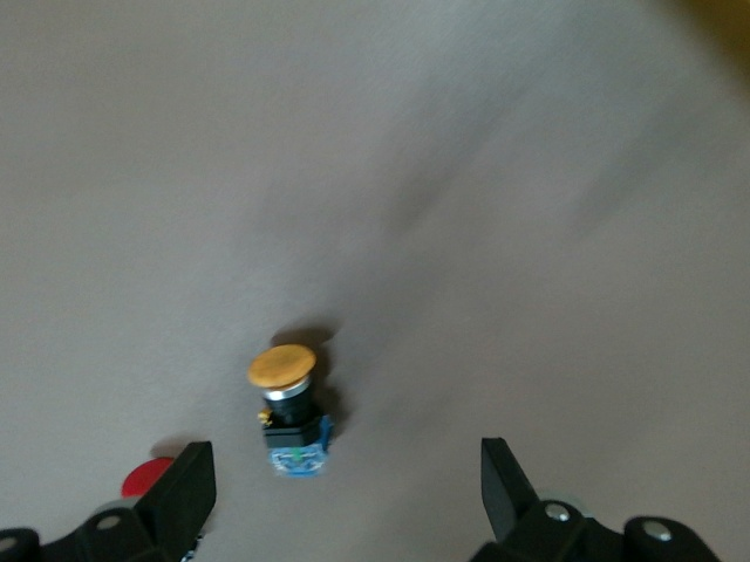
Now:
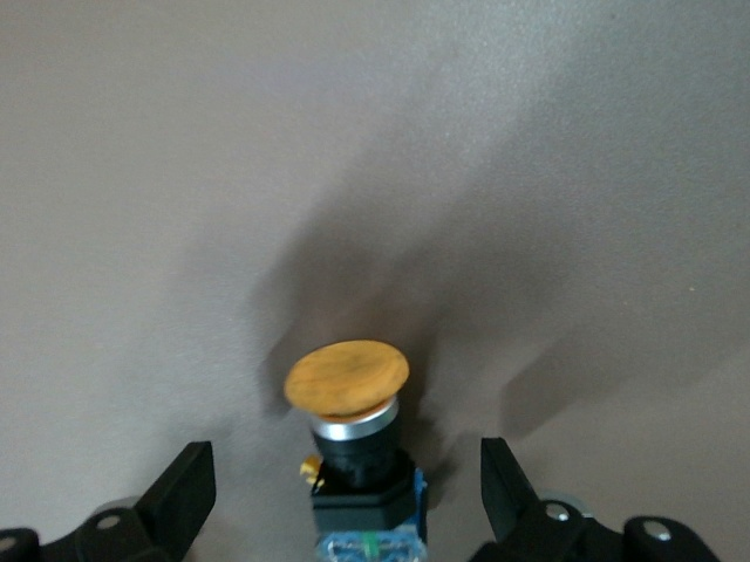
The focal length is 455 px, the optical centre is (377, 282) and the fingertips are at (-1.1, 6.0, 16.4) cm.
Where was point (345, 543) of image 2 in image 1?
[283, 454]
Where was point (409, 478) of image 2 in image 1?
[318, 419]
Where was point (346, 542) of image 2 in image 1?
[284, 453]
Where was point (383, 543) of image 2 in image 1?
[303, 454]
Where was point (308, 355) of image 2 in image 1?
[261, 354]
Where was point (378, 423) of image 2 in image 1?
[298, 389]
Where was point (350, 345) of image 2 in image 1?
[283, 348]
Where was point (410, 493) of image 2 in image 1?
[317, 427]
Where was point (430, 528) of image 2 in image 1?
[331, 446]
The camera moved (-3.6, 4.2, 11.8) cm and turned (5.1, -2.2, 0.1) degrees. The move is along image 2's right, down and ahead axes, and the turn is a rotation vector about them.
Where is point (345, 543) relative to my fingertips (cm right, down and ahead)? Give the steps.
In image 1: (283, 454)
Lens distortion: small
Without the rotation = (283, 454) rotated by (-5.1, 2.2, -0.1) degrees = (298, 501)
Disparity in x = 298 - 345 = -47 px
Pixels from centre = 298 - 377 = -79 px
Depth = (focal length * move right - pixels from centre * move ahead) / disparity = (455 * (-3.6) - (-79) * 11.8) / (-47) = (-1638 - (-932.2)) / (-47) = -705.8 / (-47) = 15.0 cm
Right of the camera = (x - centre x) * depth / focal length = (345 - 377) * 15.0 / 455 = -1.1 cm
Down from the camera = (y - centre y) * depth / focal length = (543 - 282) * 15.0 / 455 = 8.6 cm
Offset = (right, down, depth) - fingertips = (-1.1, 8.6, 15.0) - (-1.1, 6.0, 16.4) = (0.0, 2.6, -1.4) cm
Is that point where the fingertips would close? no
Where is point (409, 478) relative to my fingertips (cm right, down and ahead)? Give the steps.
In image 1: (318, 419)
Lens distortion: small
Without the rotation = (318, 419) rotated by (-5.1, 2.2, -0.1) degrees = (334, 464)
Disparity in x = 334 - 409 = -75 px
Pixels from centre = 334 - 377 = -43 px
Depth = (focal length * move right - pixels from centre * move ahead) / disparity = (455 * (-3.6) - (-43) * 11.8) / (-75) = (-1638 - (-507.4)) / (-75) = -1130.6 / (-75) = 15.1 cm
Right of the camera = (x - centre x) * depth / focal length = (409 - 377) * 15.1 / 455 = 1.1 cm
Down from the camera = (y - centre y) * depth / focal length = (478 - 282) * 15.1 / 455 = 6.5 cm
Offset = (right, down, depth) - fingertips = (1.1, 6.5, 15.1) - (-1.1, 6.0, 16.4) = (2.2, 0.5, -1.3) cm
Is that point where the fingertips would close? maybe
